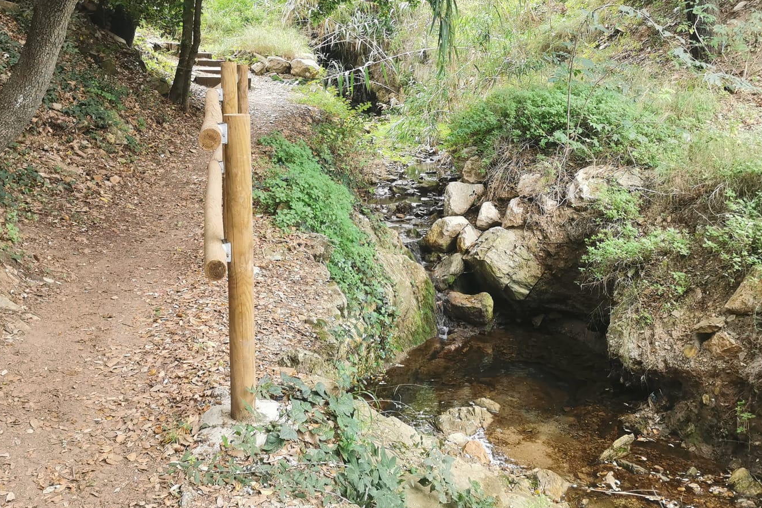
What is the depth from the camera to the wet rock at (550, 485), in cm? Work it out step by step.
Edge pixels: (531, 471), (564, 494)
Actual size across the view ≈ 34.4 cm
Size in pixels = √((564 - 531)² + (494 - 471)²) = 40 px
Focal length ≈ 600 px
Depth = focal length · actual size / size in pixels = 600 · 34.4 / 40 = 516.0 cm
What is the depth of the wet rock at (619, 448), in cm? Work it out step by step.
Edge pixels: (600, 462), (633, 434)
Actual size across the view ≈ 41.0 cm
Size in pixels = √((633 - 600)² + (462 - 434)²) = 43 px
Depth = focal length · actual size / size in pixels = 600 · 41.0 / 43 = 572.1 cm
